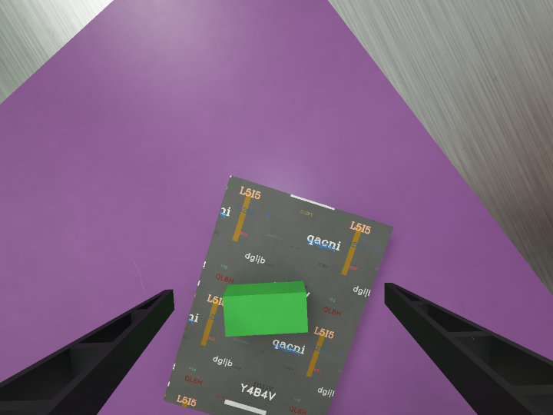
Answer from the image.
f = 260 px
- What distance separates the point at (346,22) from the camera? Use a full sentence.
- Looking through the camera, the point at (346,22) is about 180 mm away.
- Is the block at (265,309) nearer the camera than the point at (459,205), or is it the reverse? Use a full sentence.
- From the camera's viewpoint, the closer of the block at (265,309) and the point at (459,205) is the block at (265,309).
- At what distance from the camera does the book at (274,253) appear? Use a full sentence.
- In camera coordinates, the book at (274,253) has a depth of 181 mm.
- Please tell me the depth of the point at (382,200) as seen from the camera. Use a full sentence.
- By my estimate, the point at (382,200) is 190 mm from the camera.
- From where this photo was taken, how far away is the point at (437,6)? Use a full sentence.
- Looking through the camera, the point at (437,6) is about 179 mm away.
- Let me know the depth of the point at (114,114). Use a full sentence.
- From where the picture was taken, the point at (114,114) is about 185 mm away.
